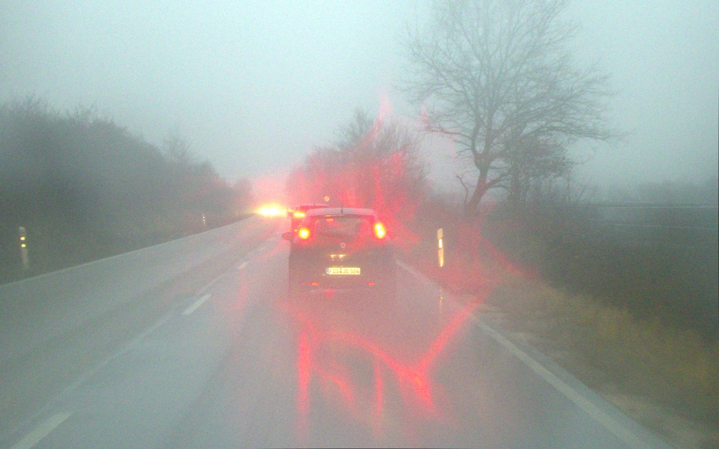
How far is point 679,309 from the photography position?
73.5 ft

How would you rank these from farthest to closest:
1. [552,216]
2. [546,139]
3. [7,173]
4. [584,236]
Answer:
1. [546,139]
2. [7,173]
3. [552,216]
4. [584,236]

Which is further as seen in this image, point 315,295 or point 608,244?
point 608,244

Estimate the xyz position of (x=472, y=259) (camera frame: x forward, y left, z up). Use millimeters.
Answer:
(28980, -2591, -893)

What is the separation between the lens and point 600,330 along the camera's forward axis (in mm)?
14765

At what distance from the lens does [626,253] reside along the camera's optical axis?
26.5 meters

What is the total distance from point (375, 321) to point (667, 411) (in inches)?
355

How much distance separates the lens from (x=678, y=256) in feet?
73.5

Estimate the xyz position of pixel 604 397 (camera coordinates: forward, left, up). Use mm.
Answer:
(10576, -2044, -1452)

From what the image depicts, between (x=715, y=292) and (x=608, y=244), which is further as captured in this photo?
(x=608, y=244)

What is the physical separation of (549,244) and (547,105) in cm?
2036

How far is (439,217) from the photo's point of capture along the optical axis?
95.4 feet

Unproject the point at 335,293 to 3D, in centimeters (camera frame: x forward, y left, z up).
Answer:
(1866, 31, -107)

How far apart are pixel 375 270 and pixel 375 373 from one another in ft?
4.92

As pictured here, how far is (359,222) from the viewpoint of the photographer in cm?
1887

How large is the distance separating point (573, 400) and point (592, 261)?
18090 mm

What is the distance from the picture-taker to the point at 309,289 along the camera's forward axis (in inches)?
732

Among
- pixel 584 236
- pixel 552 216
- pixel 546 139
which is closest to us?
pixel 584 236

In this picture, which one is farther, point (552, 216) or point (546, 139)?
point (546, 139)

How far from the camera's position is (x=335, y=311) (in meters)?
18.6

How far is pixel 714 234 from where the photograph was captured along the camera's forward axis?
73.2 feet

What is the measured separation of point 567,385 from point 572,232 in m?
21.8

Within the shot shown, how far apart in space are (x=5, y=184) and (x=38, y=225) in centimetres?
1317
